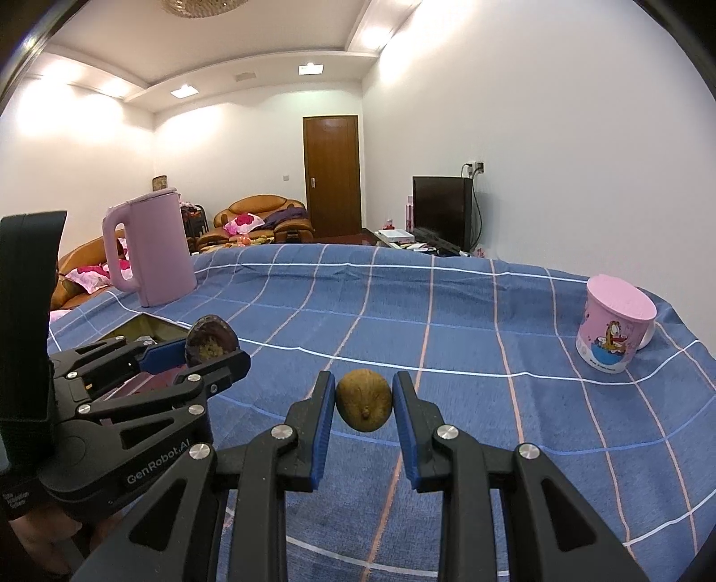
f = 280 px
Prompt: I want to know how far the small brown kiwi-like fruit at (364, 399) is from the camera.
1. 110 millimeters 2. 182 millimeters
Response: 1. 110 millimeters

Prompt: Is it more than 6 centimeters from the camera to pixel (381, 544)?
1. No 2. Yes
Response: 2. Yes

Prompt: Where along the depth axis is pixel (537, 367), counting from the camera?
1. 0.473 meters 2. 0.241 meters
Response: 2. 0.241 meters

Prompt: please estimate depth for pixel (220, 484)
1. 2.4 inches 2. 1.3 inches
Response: 1. 2.4 inches

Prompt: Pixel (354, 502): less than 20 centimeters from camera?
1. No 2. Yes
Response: 2. Yes

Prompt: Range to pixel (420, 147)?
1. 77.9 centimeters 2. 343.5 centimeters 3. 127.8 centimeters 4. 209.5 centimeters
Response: 4. 209.5 centimeters

